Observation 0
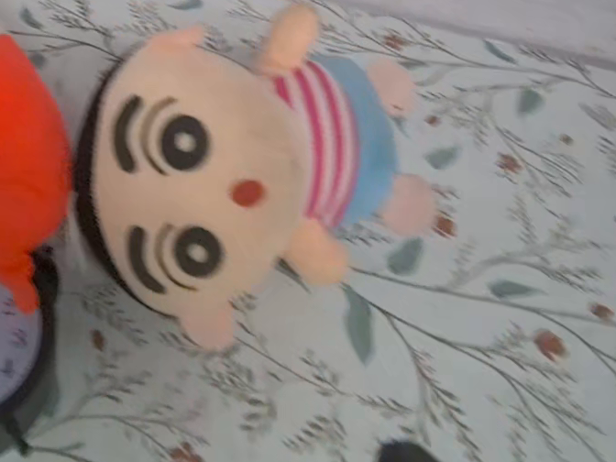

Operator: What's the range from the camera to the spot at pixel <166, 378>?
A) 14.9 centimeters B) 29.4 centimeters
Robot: B
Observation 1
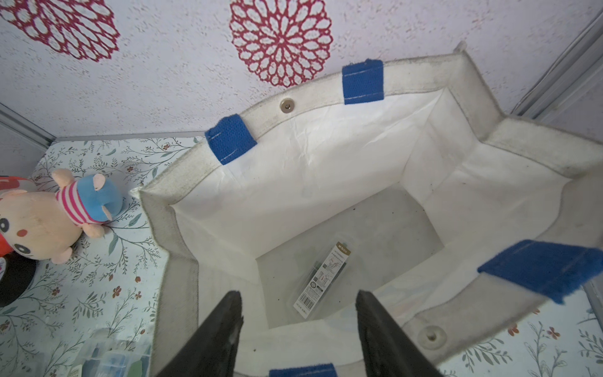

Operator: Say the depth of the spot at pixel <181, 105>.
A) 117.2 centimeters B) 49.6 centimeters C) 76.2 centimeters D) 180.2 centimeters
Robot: B
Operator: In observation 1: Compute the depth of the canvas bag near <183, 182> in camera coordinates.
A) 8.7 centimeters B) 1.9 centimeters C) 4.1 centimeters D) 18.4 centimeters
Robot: D
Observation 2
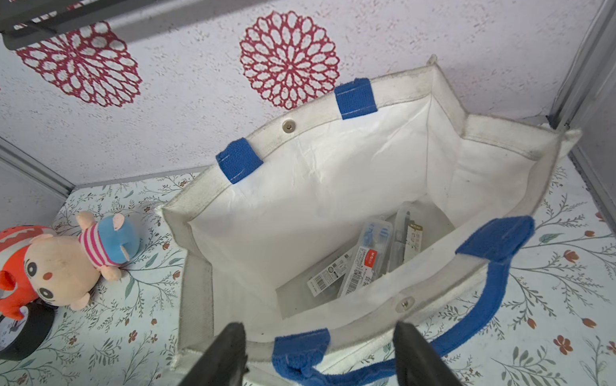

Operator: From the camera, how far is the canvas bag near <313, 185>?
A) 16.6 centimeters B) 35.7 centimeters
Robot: B
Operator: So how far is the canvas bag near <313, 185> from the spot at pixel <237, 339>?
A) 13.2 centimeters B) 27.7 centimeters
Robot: B
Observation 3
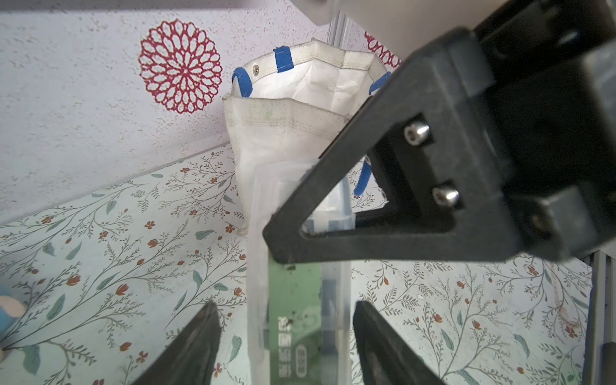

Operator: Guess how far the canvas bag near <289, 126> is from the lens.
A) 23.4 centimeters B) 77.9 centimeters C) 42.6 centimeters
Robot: A
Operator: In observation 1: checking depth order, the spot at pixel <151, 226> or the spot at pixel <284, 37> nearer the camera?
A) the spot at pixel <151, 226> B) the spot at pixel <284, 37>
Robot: A
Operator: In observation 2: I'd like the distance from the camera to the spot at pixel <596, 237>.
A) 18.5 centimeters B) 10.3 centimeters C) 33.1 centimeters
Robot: C
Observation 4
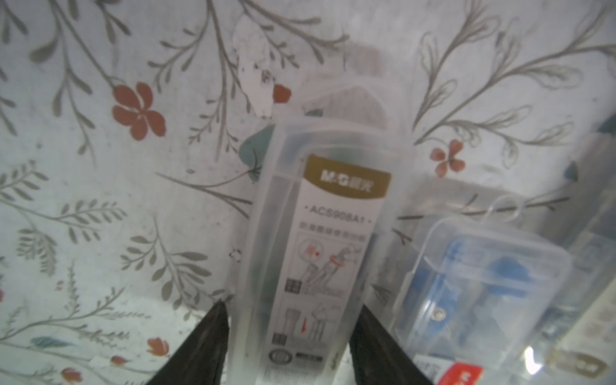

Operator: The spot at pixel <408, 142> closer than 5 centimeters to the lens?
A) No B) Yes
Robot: A
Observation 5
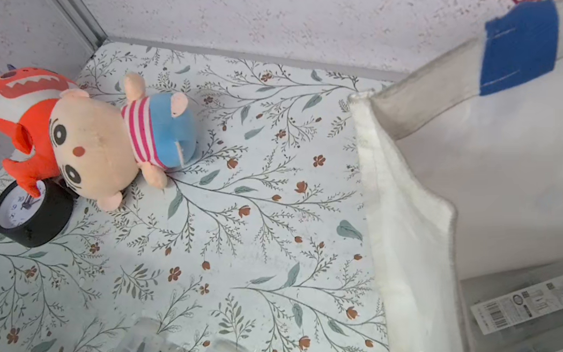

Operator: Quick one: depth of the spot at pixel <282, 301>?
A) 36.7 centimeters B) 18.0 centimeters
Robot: A
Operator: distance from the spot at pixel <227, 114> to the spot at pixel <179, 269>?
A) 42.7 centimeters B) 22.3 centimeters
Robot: B
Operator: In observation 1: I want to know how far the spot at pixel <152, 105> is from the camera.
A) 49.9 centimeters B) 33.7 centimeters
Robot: A
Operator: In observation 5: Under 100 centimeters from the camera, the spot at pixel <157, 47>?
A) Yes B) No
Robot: A
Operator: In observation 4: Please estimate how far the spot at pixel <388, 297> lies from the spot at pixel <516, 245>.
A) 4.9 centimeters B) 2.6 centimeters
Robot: A
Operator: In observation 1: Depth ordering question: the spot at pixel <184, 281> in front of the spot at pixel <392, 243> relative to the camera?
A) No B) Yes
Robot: B
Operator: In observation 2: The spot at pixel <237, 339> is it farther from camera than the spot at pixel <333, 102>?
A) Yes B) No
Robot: B
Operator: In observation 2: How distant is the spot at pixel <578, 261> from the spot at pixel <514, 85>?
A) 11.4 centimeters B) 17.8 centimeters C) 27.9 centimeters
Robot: C
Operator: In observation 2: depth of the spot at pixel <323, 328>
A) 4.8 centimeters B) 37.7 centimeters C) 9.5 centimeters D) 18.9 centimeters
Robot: D
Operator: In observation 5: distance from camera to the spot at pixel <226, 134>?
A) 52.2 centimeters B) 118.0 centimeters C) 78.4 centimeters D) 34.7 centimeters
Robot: A
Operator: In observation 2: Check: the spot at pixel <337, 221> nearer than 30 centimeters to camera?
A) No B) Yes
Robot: A
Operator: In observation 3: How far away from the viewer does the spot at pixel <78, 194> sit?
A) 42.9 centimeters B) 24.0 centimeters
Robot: A
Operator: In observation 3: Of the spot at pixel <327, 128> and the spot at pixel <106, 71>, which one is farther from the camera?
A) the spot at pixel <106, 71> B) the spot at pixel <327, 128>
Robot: A
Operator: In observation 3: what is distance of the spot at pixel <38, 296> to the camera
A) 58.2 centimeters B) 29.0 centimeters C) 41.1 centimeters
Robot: B
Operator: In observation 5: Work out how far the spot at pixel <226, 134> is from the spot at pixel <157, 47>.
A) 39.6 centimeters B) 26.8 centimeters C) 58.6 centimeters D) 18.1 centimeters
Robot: B
